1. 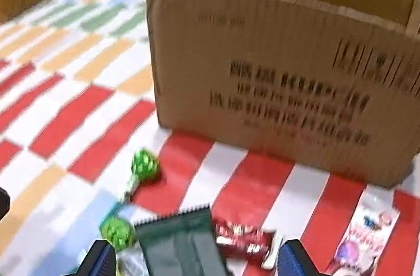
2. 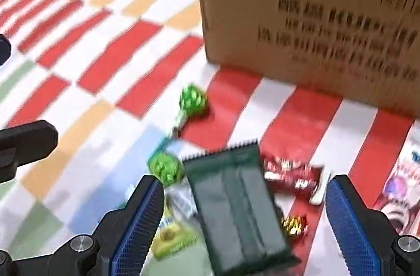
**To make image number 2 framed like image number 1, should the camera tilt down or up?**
up

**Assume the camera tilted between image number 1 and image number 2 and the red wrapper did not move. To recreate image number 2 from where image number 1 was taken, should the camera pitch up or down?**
down

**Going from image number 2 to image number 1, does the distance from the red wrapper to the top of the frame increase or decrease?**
increase

